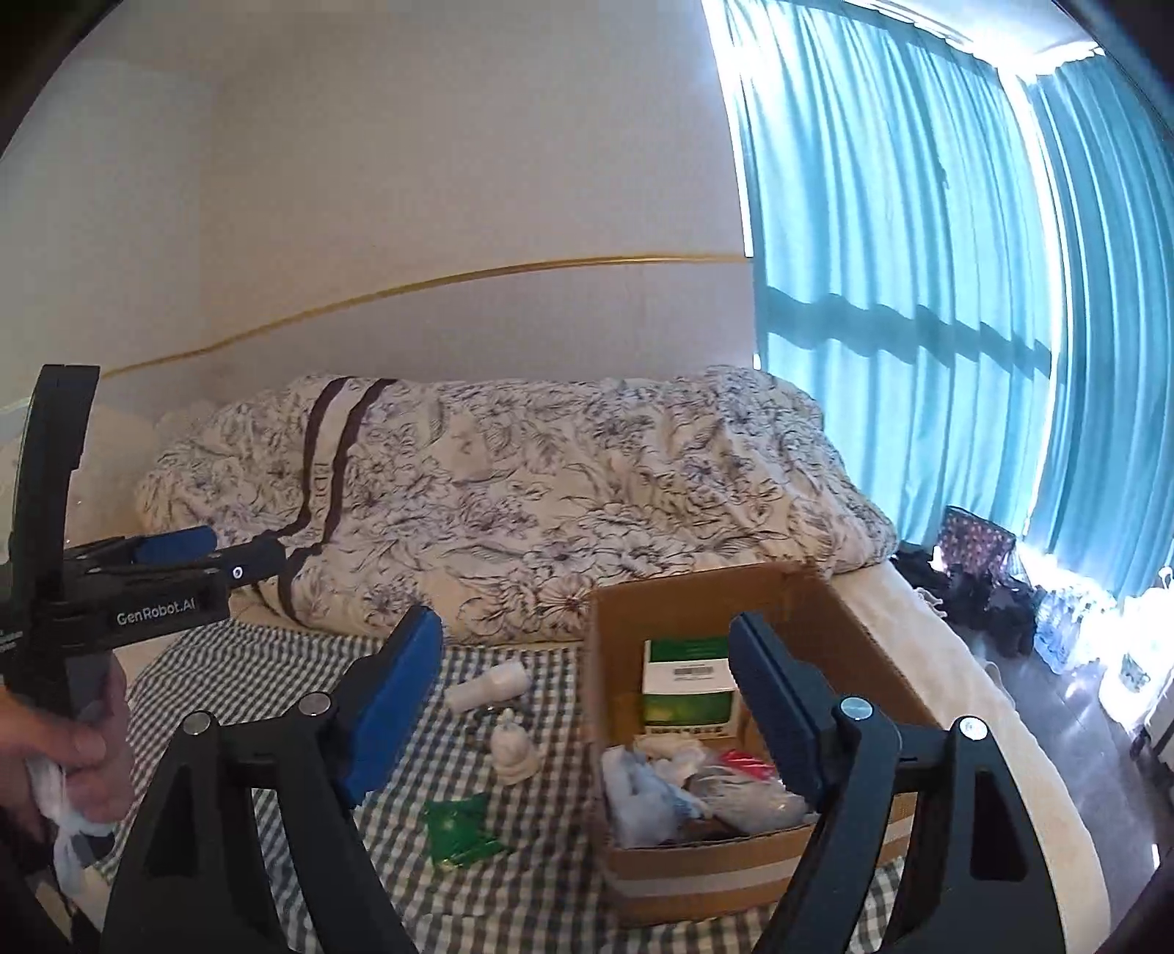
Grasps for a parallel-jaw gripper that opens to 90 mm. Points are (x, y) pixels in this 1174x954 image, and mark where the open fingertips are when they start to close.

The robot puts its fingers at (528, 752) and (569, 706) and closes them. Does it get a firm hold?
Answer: No

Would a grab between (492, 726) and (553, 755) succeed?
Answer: Yes

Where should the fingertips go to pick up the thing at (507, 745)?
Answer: [[479, 739], [550, 757]]

